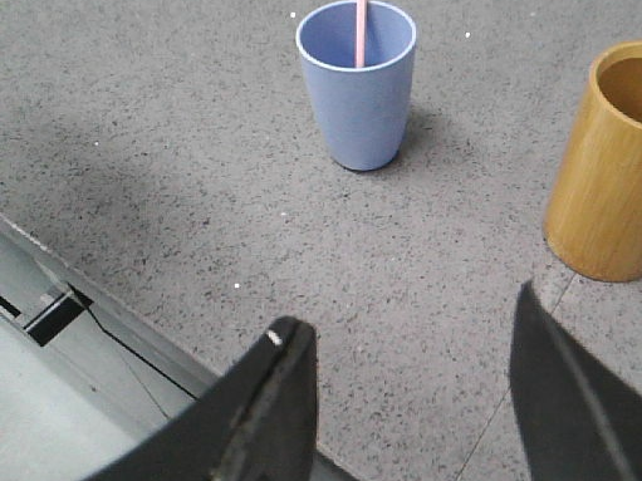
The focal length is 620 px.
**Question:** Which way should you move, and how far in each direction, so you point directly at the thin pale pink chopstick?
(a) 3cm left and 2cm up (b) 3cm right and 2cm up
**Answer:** (a)

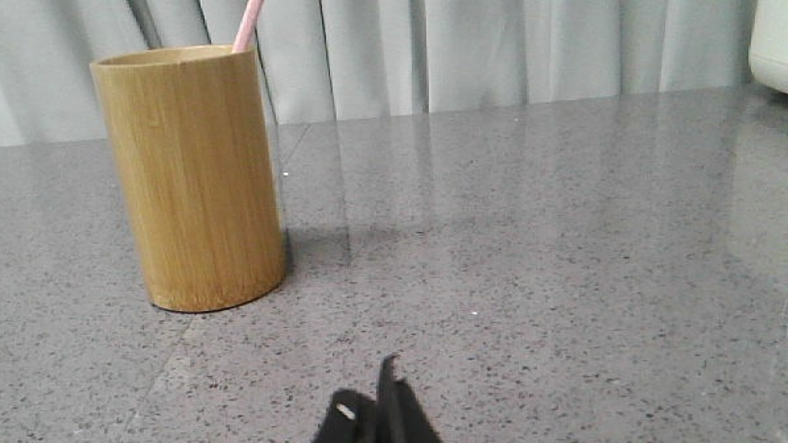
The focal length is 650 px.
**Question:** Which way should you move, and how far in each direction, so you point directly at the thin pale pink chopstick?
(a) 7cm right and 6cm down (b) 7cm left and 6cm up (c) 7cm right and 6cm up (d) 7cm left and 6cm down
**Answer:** (b)

